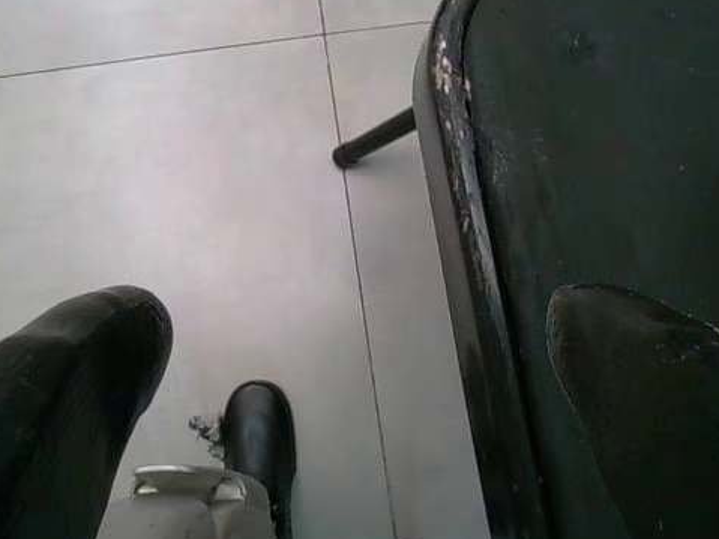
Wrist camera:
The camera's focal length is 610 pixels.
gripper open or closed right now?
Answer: Open, fingers wide apart.
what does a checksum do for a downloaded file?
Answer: It lets you check that the file wasn't corrupted or changed along the way.
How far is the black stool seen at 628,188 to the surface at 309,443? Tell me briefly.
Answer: ~48 cm
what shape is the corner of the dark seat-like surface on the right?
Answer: It's rounded rather than a sharp corner.
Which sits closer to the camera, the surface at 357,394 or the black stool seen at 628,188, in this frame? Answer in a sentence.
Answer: The black stool seen at 628,188 is closer.
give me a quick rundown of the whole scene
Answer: The camera looks down at a pale tiled floor with thin dark joints. A worn, dark seat-like piece with a scuffed rim and a dark leg takes up the right side. Two dark gripper fingers come in from the lower left and right, and a black rounded object sits near the bottom beside a light grey part.
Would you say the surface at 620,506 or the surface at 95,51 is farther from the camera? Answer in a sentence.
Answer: The surface at 95,51 is farther.
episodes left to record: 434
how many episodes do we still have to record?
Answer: There are 434 episodes left to record.
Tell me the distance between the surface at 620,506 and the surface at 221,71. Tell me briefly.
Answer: ~62 cm
